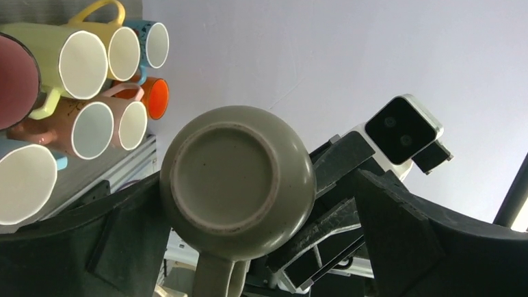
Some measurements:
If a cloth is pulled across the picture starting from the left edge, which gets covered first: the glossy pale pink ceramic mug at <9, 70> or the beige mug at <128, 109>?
the glossy pale pink ceramic mug

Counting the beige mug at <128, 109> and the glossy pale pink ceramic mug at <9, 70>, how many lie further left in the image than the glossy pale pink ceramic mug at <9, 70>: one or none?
none

